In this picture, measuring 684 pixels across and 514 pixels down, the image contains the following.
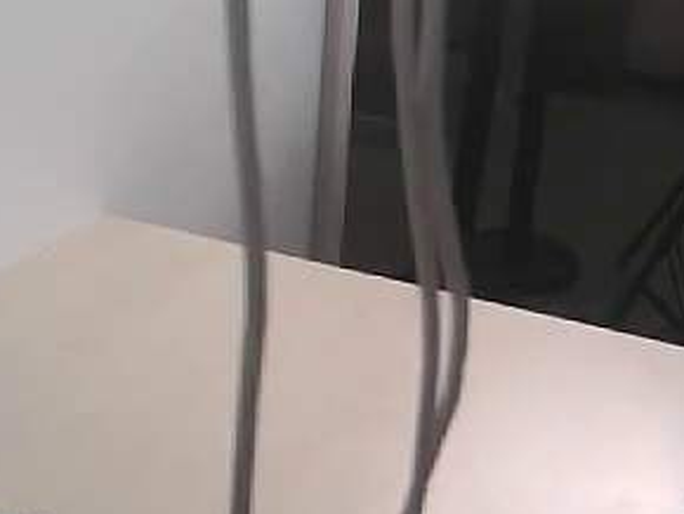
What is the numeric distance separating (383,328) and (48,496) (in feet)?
1.070

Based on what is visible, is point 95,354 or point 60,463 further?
point 95,354

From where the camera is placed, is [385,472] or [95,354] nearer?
[385,472]

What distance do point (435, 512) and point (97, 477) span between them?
215 mm

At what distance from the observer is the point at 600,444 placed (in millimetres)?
807

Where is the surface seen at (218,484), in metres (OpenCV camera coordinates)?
(-0.079, 0.145, 0.736)

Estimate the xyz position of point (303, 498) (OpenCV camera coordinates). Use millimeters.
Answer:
(-24, 152, 727)

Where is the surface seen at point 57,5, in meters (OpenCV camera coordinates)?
(-0.236, -0.208, 0.974)

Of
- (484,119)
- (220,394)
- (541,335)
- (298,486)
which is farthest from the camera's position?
(484,119)

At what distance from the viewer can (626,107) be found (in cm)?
353.2

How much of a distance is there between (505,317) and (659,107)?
8.980 feet

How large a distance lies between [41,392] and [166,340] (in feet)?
0.380

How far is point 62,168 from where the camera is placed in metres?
1.037

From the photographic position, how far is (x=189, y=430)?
2.593ft

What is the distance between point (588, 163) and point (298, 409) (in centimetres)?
270.3

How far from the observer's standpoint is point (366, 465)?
2.512ft

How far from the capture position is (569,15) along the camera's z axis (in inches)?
121.13

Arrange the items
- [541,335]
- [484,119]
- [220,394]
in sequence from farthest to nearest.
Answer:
[484,119]
[541,335]
[220,394]

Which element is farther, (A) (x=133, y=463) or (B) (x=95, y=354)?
(B) (x=95, y=354)

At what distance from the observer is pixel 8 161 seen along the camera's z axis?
958mm

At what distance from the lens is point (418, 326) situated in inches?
37.52

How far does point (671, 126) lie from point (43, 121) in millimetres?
2835

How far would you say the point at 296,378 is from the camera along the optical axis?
0.861m
